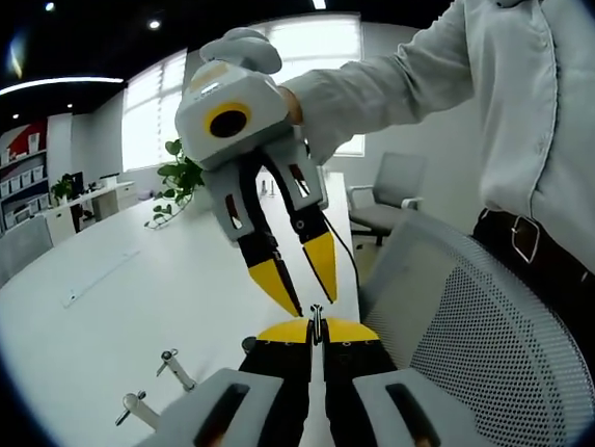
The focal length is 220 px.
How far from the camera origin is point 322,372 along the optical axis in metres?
0.206

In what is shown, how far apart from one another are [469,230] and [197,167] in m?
2.880

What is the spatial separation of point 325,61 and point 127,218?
242.2cm

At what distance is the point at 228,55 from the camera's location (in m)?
0.103

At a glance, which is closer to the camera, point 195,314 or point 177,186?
point 195,314

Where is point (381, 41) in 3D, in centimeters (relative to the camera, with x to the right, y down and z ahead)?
(91.3, -209.4, 171.3)

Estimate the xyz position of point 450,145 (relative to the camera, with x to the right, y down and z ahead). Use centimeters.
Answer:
(167.8, -87.7, 188.4)

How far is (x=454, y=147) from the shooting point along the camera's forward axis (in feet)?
6.151

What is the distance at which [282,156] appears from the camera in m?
0.154

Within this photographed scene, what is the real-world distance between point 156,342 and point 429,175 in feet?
8.442

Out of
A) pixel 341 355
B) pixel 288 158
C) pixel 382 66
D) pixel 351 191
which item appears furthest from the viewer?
pixel 351 191

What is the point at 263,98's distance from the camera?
4.38 inches

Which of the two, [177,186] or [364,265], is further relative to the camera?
[364,265]

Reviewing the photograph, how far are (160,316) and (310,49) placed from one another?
2764 millimetres

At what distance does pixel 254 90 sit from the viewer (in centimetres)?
10.4

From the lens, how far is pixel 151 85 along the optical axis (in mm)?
2489

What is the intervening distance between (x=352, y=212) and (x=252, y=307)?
4.455 ft

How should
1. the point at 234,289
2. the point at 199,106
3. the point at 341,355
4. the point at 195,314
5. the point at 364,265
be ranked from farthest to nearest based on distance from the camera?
1. the point at 364,265
2. the point at 234,289
3. the point at 195,314
4. the point at 199,106
5. the point at 341,355

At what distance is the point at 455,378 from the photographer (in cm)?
12.0

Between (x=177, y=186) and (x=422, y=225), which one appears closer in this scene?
(x=422, y=225)

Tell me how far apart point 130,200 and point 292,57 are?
2904 mm

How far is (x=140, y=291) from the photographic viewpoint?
1.101 ft

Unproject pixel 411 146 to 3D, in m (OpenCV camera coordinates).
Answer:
(1.224, -0.842, 2.031)
